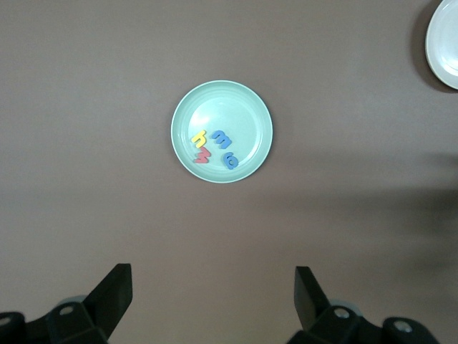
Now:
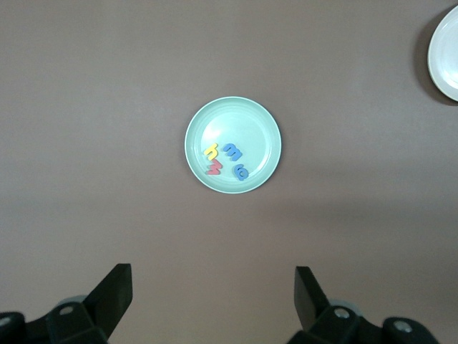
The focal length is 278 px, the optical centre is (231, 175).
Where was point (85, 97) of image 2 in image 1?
[63, 79]
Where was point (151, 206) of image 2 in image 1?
[136, 196]
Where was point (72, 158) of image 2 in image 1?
[50, 145]
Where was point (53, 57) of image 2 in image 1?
[25, 34]
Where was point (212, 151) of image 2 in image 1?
[200, 138]
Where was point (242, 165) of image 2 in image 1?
[231, 154]
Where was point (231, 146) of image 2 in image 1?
[220, 133]
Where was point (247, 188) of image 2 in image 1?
[237, 177]
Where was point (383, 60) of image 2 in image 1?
[380, 44]
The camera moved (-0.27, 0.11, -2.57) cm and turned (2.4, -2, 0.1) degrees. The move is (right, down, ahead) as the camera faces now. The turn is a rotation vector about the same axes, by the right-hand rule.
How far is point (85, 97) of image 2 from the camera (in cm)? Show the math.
Same point in image 1: (63, 79)
Lens distortion: small
Without the rotation = (63, 79) rotated by (-2.4, 2, -0.1) degrees = (78, 94)
Disparity in x = 78 - 85 = -7 px, too small to triangulate
Estimated depth: about 59.7 cm
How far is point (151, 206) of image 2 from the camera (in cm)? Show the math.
Same point in image 1: (136, 196)
Lens distortion: small
Without the rotation = (136, 196) rotated by (-2.4, 2, -0.1) degrees = (146, 208)
Disparity in x = 146 - 151 = -5 px, too small to triangulate
Estimated depth: about 62.1 cm
